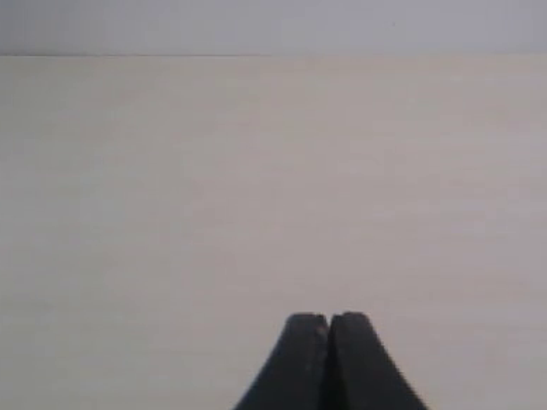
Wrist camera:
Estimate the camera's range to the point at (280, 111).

56.7 cm

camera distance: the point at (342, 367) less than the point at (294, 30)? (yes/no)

Yes

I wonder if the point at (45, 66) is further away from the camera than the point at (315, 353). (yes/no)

Yes

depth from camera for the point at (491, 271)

40.5 cm

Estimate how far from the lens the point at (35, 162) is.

50.3 cm

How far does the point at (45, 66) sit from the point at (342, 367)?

59.9 cm

